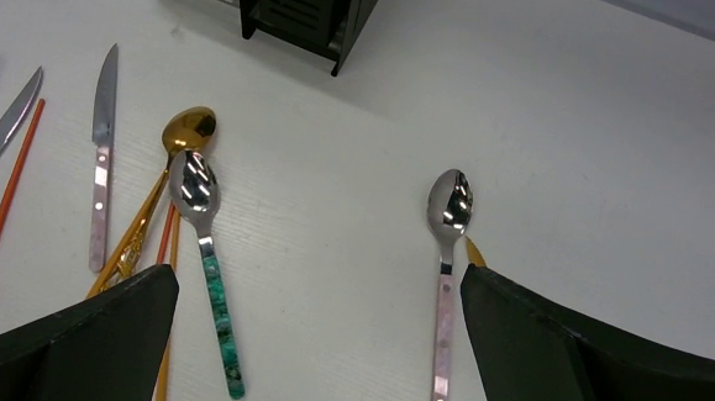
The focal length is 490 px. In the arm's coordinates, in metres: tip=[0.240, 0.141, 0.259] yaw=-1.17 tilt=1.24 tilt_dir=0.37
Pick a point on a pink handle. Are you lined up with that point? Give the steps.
Pink handle: at (441, 367)
Going straight down, the gripper lands at: (293, 355)
Error right in the image ≈ 0.120 m
Error up in the image ≈ -0.009 m
Image right, in the arm's axes = (cos(yaw), sin(yaw)) = (cos(-1.17), sin(-1.17)) = (0.390, -0.921)
Image up, in the arm's axes = (-sin(yaw), cos(yaw)) = (0.921, 0.390)
Move = error right · image right + error up · image up = 0.120 · (0.390, -0.921) + (-0.009) · (0.921, 0.390) = (0.039, -0.114) m
Goal = tip + move = (0.240, 0.141) + (0.039, -0.114) = (0.279, 0.027) m
Distance to move = √(0.039² + (-0.114)²) = 0.120 m
Lined up (within 0.02 m)? 0.120 ≥ 0.02, so no
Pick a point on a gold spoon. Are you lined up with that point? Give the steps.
Gold spoon: at (189, 130)
Going straight down, the gripper lands at: (293, 355)
Error right in the image ≈ -0.099 m
Error up in the image ≈ 0.196 m
Image right, in the arm's axes = (cos(yaw), sin(yaw)) = (cos(-1.17), sin(-1.17)) = (0.390, -0.921)
Image up, in the arm's axes = (-sin(yaw), cos(yaw)) = (0.921, 0.390)
Move = error right · image right + error up · image up = -0.099 · (0.390, -0.921) + 0.196 · (0.921, 0.390) = (0.142, 0.168) m
Goal = tip + move = (0.240, 0.141) + (0.142, 0.168) = (0.382, 0.309) m
Distance to move = √(0.142² + 0.168²) = 0.220 m
Lined up (within 0.02 m)? 0.220 ≥ 0.02, so no
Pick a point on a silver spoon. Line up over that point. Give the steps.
Silver spoon: at (450, 206)
Going straight down, the gripper lands at: (293, 355)
Error right in the image ≈ 0.134 m
Error up in the image ≈ 0.124 m
Image right, in the arm's axes = (cos(yaw), sin(yaw)) = (cos(-1.17), sin(-1.17)) = (0.390, -0.921)
Image up, in the arm's axes = (-sin(yaw), cos(yaw)) = (0.921, 0.390)
Move = error right · image right + error up · image up = 0.134 · (0.390, -0.921) + 0.124 · (0.921, 0.390) = (0.166, -0.075) m
Goal = tip + move = (0.240, 0.141) + (0.166, -0.075) = (0.406, 0.066) m
Distance to move = √(0.166² + (-0.075)²) = 0.182 m
Lined up to begin with (within 0.02 m)? 0.182 ≥ 0.02, so no
